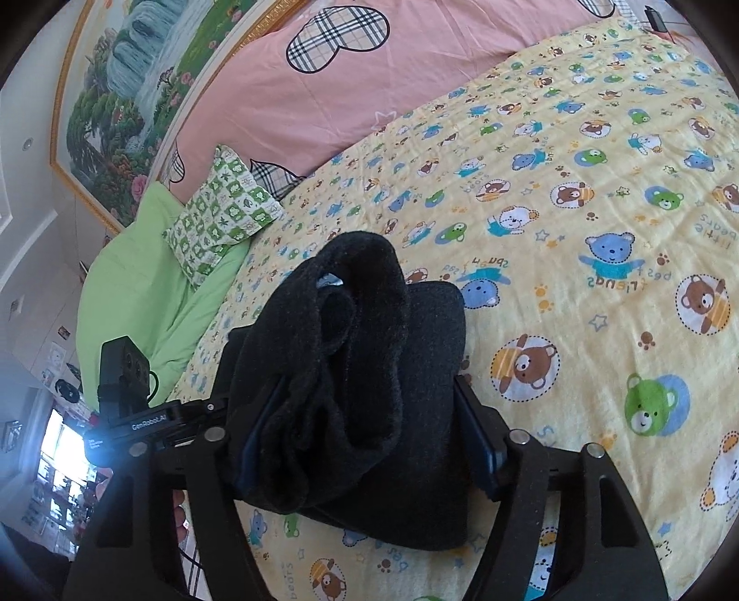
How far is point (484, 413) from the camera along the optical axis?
86 mm

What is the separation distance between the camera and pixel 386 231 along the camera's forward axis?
29.8 centimetres

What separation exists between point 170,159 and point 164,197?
0.394ft

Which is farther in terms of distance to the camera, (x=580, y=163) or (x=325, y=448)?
(x=580, y=163)

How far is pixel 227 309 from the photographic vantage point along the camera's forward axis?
1.848 ft

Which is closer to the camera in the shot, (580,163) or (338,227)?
(580,163)

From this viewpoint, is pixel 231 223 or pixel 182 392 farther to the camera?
pixel 231 223

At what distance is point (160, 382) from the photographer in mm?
528

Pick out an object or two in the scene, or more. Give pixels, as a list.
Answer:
- gilt-framed landscape painting (124,101)

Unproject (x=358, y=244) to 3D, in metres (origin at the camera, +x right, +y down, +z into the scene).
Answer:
(-0.004, -0.025, 0.114)

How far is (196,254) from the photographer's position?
630mm

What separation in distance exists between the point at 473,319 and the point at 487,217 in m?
0.09

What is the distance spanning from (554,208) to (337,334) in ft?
0.50

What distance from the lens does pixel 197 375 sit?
473 millimetres

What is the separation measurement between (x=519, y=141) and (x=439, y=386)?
0.809 feet

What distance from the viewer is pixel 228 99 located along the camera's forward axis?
0.46 m

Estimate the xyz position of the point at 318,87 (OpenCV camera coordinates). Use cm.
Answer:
(-9.7, -43.1, 43.3)

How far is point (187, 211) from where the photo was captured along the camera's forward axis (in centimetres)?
62.9
